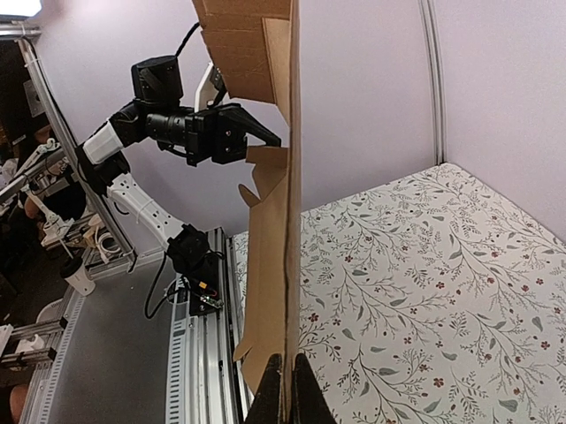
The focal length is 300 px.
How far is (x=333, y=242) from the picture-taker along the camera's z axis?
27.48 inches

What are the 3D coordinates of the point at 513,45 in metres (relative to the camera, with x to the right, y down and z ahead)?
(0.483, -0.348, 0.441)

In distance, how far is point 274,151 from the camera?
1.102 ft

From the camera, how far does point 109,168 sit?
56.7 cm

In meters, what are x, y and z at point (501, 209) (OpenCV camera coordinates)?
(0.537, -0.001, 0.612)

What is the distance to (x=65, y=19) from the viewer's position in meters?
0.488

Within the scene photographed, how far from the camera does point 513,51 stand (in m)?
0.449

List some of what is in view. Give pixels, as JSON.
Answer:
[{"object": "sheet", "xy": [270, 247]}]

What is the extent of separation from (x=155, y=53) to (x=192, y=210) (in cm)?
43.6

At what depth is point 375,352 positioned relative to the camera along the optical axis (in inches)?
17.36

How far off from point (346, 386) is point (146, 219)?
498mm

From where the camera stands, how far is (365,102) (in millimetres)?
765

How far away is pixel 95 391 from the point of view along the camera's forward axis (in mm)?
470

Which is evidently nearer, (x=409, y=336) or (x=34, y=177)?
(x=409, y=336)

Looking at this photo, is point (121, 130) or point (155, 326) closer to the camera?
point (121, 130)

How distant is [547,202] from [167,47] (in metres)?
0.942

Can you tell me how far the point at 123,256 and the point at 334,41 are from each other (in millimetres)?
884

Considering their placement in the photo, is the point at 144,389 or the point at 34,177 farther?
the point at 34,177
